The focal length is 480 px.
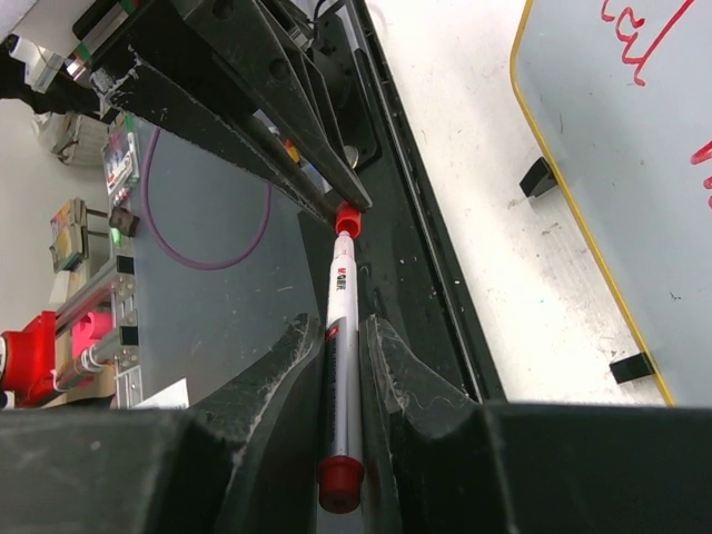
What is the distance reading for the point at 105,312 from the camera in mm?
831

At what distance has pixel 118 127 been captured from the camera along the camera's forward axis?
0.866 metres

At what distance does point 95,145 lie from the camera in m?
2.459

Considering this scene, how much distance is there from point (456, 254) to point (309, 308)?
176mm

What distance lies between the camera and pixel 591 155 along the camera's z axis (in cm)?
29.0

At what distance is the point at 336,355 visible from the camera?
0.410 ft

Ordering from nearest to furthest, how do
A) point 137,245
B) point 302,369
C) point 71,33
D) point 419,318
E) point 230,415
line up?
point 230,415
point 302,369
point 71,33
point 419,318
point 137,245

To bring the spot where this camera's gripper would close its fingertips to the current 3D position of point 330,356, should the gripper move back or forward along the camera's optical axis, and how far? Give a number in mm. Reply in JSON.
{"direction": "back", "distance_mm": 24}

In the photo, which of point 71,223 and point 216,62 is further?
point 71,223

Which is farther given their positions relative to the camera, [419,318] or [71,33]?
[419,318]

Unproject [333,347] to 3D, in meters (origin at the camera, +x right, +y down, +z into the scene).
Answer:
(-0.006, 0.022, 0.131)

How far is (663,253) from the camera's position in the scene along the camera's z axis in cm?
24.7

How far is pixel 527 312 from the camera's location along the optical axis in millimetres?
357

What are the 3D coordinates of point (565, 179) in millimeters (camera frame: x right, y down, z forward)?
(142, -59, 326)

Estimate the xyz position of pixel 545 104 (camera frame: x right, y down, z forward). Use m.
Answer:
(0.129, -0.111, 0.328)

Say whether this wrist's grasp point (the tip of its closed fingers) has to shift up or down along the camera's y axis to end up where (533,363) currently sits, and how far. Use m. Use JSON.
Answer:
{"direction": "down", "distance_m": 0.052}

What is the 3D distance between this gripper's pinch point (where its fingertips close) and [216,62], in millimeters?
109

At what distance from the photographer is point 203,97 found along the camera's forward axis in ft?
0.609

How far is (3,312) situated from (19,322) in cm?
7.7

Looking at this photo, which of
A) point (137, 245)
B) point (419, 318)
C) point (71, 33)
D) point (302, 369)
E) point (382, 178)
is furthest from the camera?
point (137, 245)

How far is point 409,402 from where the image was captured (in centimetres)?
7.8

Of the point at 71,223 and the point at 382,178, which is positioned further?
the point at 71,223

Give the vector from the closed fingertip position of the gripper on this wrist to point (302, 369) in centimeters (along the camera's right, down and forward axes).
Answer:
(-0.6, 0.2, -5.5)

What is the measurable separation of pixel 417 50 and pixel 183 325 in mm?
457

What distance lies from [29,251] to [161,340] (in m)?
2.048

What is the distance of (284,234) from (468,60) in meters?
0.263

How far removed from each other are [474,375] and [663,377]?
0.443ft
